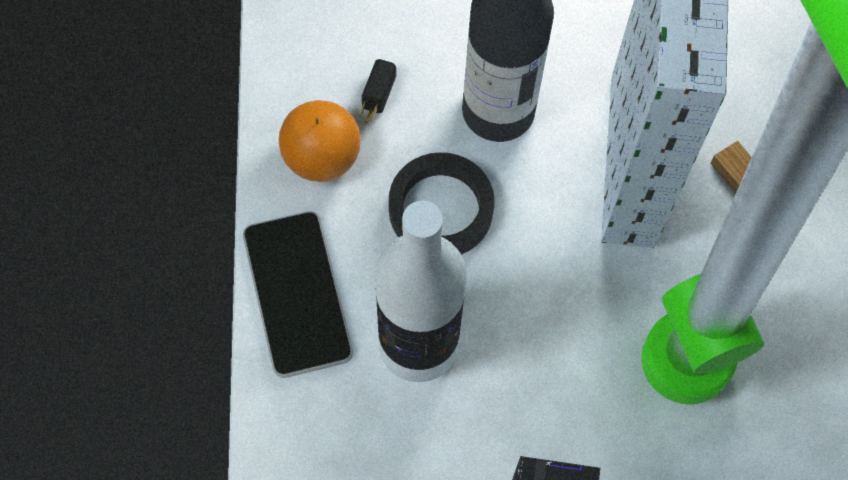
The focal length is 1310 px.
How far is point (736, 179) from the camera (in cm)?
130.7
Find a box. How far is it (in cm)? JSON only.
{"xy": [660, 111], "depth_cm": 104.2}
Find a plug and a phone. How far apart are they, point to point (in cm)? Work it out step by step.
Plug: pixel (378, 88), depth ≈ 132.7 cm
Phone: pixel (297, 294), depth ≈ 126.4 cm
Offset across the image ≈ 22.0 cm
Depth offset = 132.7 − 126.4 = 6.3 cm
Distance = √(offset across the image² + depth offset²) = √(22.0² + 6.3²) = 22.9 cm
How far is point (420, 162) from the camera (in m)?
1.302
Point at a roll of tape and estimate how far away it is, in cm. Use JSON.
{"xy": [450, 169], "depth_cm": 130.8}
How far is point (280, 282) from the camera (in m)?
1.268
